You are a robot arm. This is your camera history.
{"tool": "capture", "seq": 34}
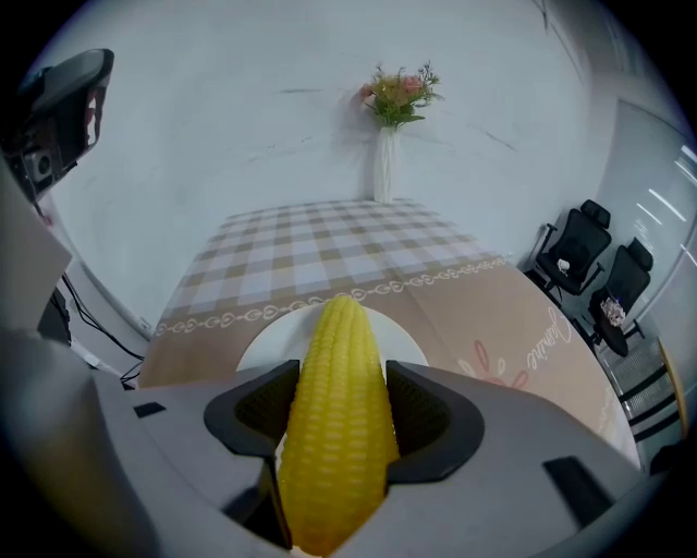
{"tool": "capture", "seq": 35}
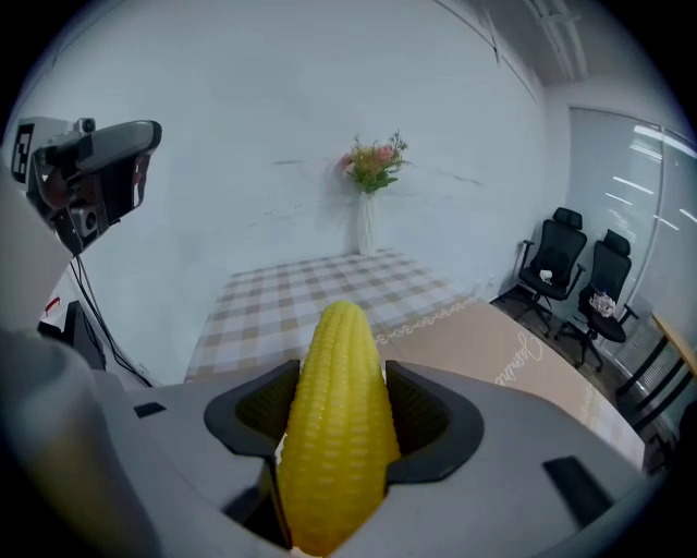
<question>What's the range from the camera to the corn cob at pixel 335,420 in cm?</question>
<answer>Close to 6.3 centimeters.</answer>
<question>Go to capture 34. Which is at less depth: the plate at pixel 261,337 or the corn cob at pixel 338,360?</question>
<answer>Should be the corn cob.</answer>
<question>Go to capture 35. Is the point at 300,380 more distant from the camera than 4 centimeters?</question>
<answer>Yes</answer>
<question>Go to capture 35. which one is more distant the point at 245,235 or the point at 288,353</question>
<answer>The point at 245,235 lies farther out.</answer>
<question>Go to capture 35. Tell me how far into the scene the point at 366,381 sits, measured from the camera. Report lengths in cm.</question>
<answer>Somewhere near 8.4 centimeters.</answer>
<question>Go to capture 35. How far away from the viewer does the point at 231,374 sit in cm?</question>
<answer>I'd say 19.1 centimeters.</answer>
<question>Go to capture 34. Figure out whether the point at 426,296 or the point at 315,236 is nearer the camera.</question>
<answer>The point at 426,296, it seems.</answer>
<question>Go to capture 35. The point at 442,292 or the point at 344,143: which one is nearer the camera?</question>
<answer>The point at 442,292 is in front.</answer>
